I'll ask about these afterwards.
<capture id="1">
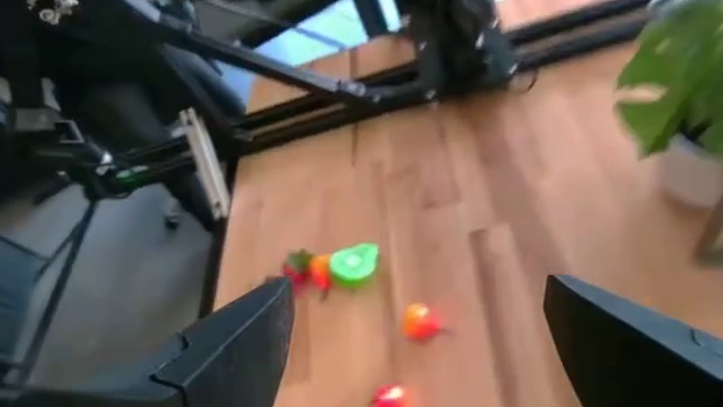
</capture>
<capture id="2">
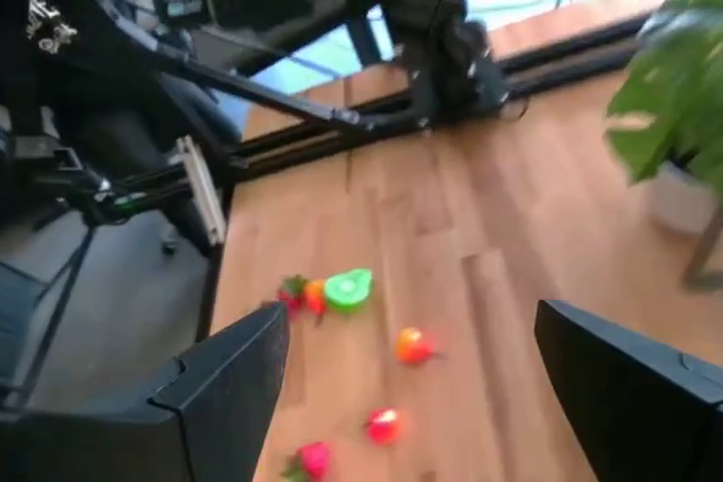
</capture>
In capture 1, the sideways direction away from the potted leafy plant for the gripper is left.
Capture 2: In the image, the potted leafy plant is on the right.
